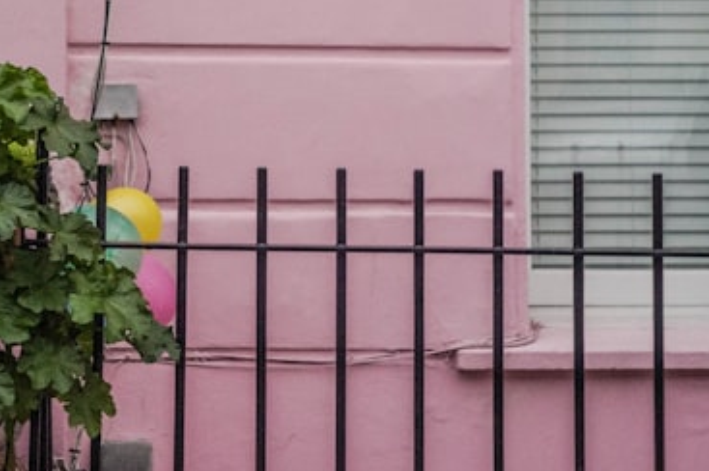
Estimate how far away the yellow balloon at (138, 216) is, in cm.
352.9
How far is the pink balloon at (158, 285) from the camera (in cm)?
346.7
